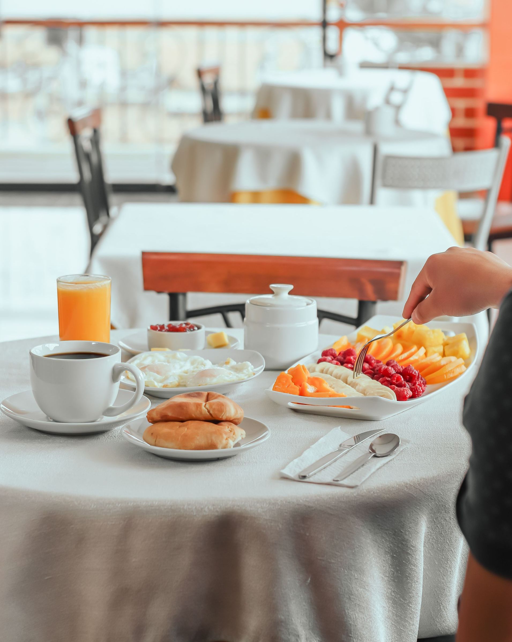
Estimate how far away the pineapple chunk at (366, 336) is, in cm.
187.0
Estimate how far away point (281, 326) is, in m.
1.842
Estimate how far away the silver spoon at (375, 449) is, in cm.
158.3
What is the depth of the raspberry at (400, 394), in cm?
169.2
